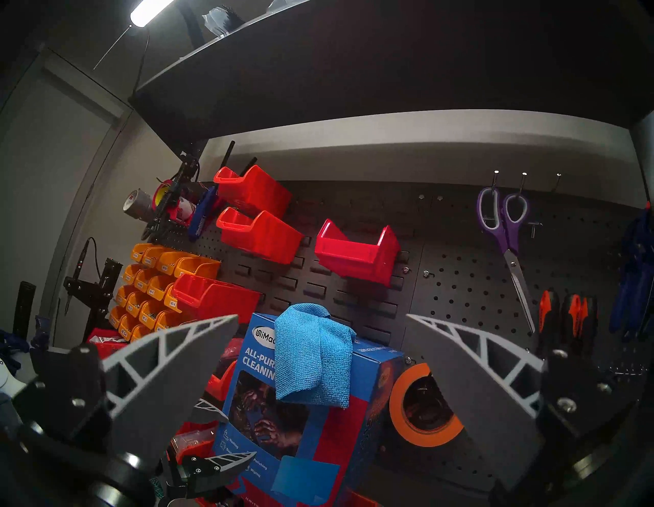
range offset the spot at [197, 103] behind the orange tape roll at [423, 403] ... 352 mm
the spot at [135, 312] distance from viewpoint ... 662 mm
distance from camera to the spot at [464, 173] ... 567 mm
